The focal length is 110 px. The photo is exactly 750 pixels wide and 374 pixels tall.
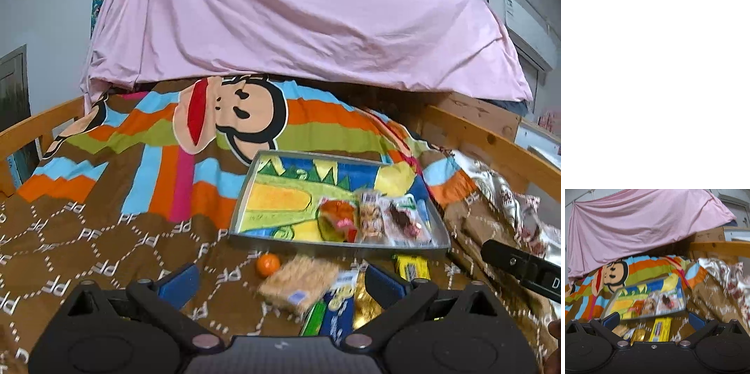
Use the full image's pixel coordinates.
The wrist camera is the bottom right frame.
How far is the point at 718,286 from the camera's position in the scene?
0.966 feet

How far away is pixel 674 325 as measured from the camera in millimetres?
282

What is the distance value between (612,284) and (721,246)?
2.050ft

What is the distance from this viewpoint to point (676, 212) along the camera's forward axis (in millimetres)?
614

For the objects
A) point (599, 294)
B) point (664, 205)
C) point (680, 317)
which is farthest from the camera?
point (664, 205)

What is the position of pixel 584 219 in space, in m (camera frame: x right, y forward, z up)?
(-0.750, 0.776, 0.662)

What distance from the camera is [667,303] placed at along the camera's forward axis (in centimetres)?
38.0

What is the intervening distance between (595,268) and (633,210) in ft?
1.84

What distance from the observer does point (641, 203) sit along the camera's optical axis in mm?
643

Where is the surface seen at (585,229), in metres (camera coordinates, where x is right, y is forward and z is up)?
(-0.722, 0.802, 0.540)

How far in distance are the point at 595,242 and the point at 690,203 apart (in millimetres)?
859

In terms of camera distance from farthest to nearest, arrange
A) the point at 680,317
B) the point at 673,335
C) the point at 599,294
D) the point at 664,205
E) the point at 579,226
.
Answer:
the point at 579,226
the point at 664,205
the point at 599,294
the point at 680,317
the point at 673,335

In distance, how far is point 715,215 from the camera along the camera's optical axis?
0.54 metres

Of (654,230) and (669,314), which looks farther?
(654,230)

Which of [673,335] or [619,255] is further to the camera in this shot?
[619,255]

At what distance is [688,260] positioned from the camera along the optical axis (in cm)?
61.1

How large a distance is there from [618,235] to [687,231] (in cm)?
52.3

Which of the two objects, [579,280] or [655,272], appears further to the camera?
[579,280]

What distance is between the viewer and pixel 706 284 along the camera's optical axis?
0.38 m

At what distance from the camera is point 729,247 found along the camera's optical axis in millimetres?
346

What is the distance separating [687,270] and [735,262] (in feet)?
0.85

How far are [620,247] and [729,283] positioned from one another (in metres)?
0.75

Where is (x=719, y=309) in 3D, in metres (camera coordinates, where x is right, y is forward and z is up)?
(0.148, 0.215, -0.065)
